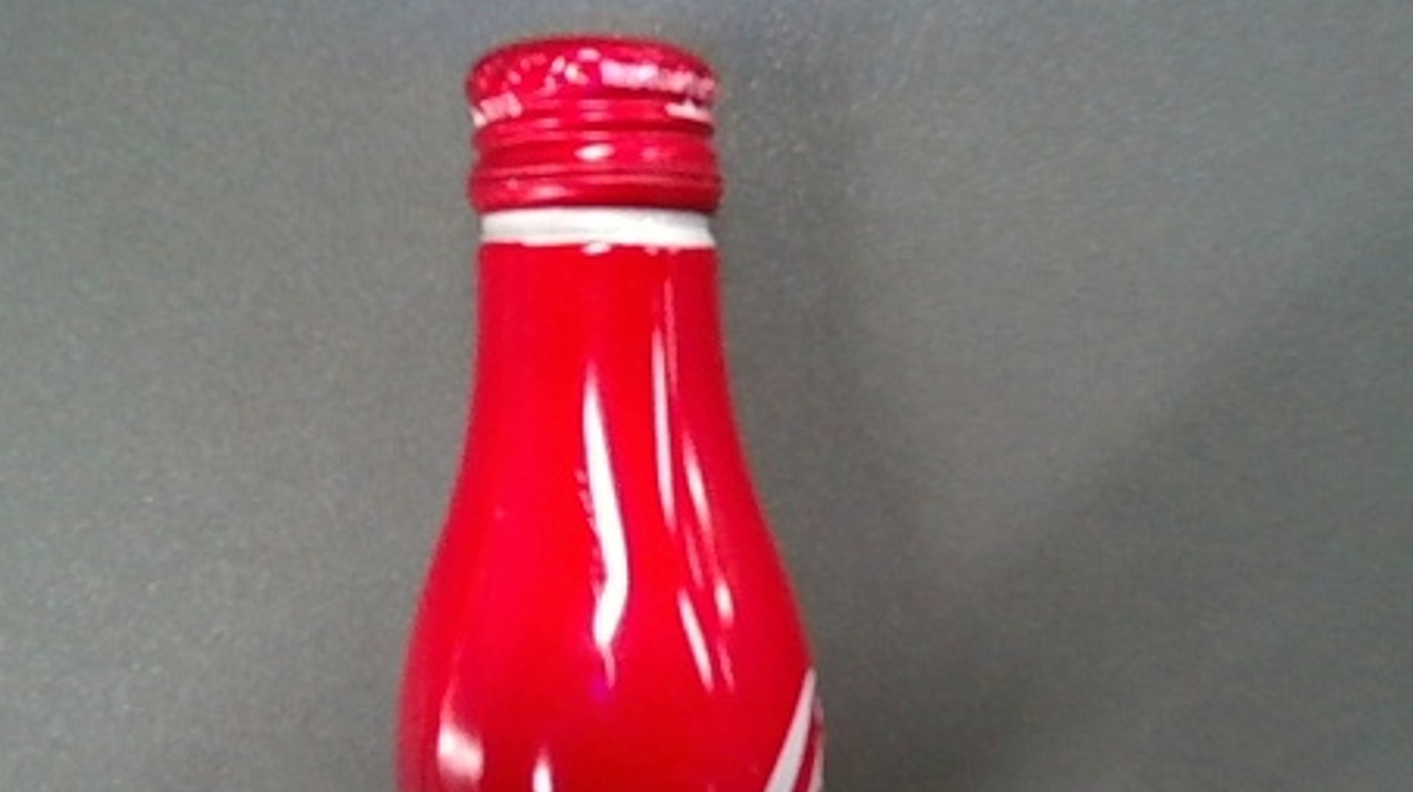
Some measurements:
open gripper how much for the red cap? 0.018 meters
What's the end-to-end length of the red cap? 0.027 meters
camera to the red cap distance pls 0.124 meters
